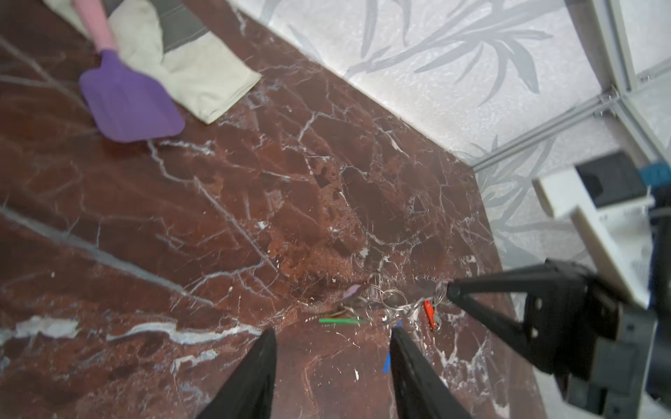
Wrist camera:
[INFO] pixel (76, 187) camera distance: 0.207 m
[INFO] pixel (233, 337) vs pixel (130, 304) closest: Pixel (130, 304)
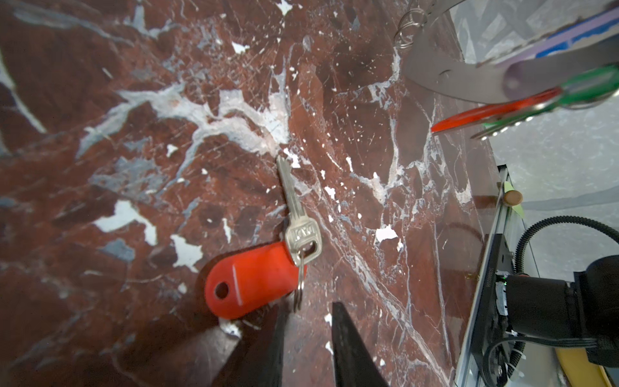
[INFO] pixel (371, 130) camera distance: 0.173 m
[INFO] pixel (112, 345) vs pixel (456, 205) closest: Pixel (112, 345)
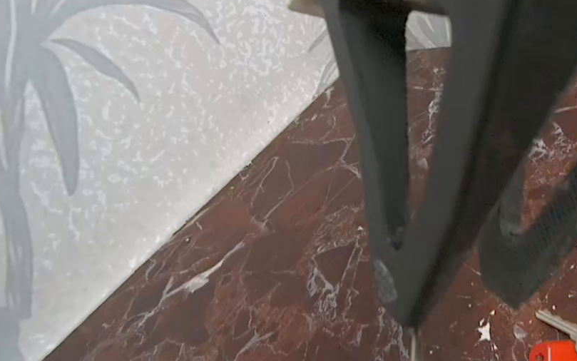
[INFO] pixel (535, 112) camera distance: 0.064 m
